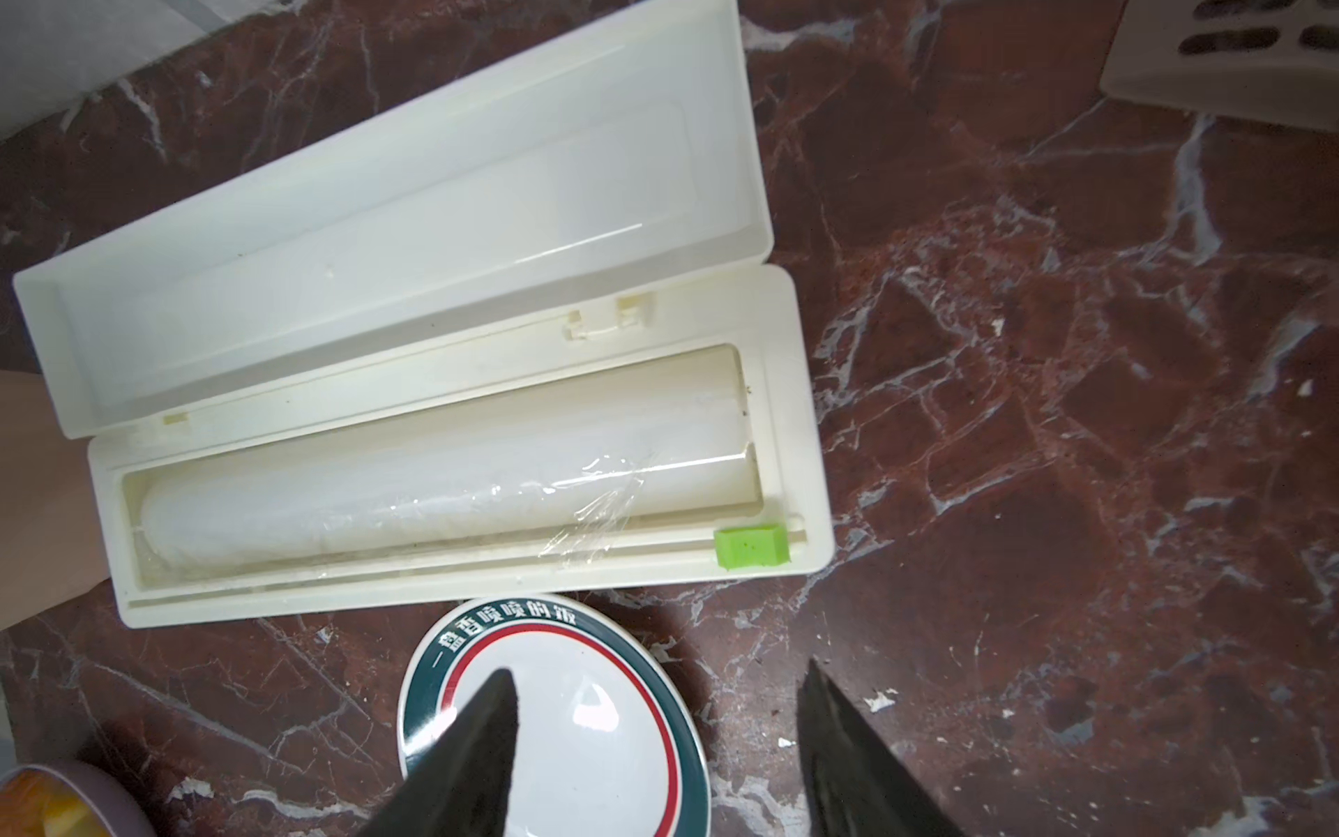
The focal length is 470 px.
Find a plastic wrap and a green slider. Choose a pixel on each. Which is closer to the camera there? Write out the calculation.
Plastic wrap: at (602, 499), depth ≈ 16.8 cm
Green slider: at (750, 545), depth ≈ 14.5 cm
Compare the depths: 14.5 < 16.8
Answer: green slider
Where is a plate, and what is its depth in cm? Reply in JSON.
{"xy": [593, 754], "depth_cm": 25.8}
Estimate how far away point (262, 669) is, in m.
0.323
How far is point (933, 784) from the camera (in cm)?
21.8
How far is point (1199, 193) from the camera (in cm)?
17.7
